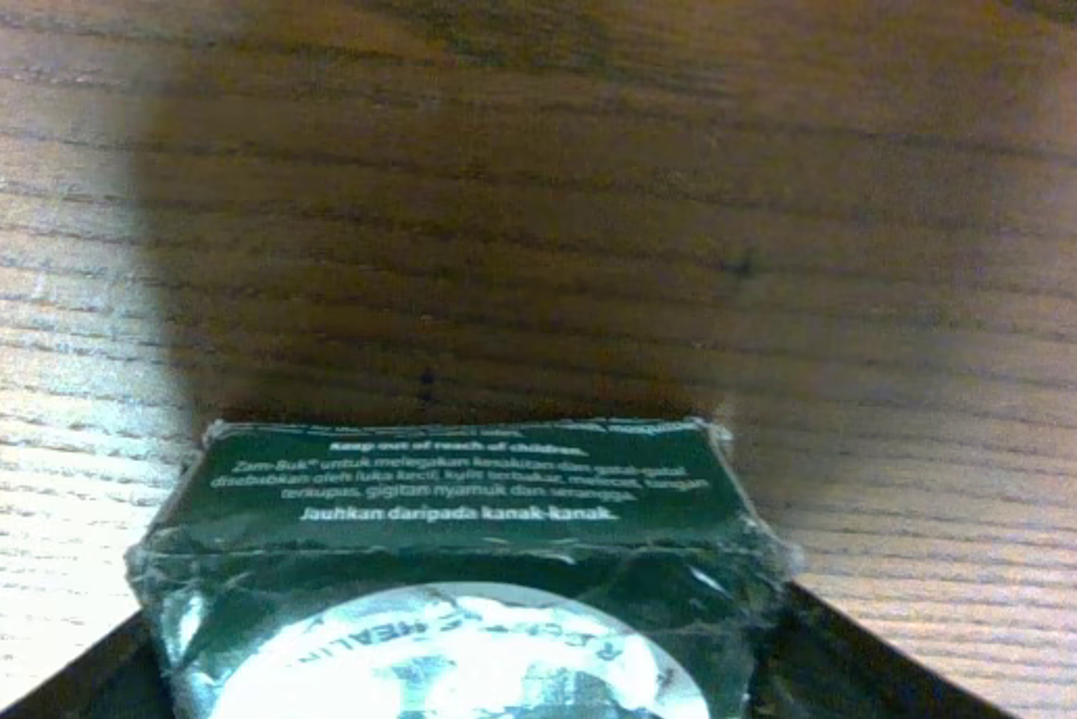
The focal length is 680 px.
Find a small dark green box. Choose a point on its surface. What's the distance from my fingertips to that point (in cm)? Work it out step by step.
Where the fingertips would meet: pixel (450, 620), depth ≈ 9.5 cm
Small dark green box: pixel (453, 563), depth ≈ 6.2 cm
Forward = object depth - fingertip depth = 6.2 - 9.5 = -3.3 cm
Right of the fingertips ≈ 0.0 cm
Down from the fingertips ≈ -1.7 cm
Distance = √(forward² + right² + down²) = √((-3.3)² + 0.0² + (-1.7)²) = 3.7 cm
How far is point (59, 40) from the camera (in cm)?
6.5
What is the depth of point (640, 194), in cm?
7.2
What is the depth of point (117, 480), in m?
0.088
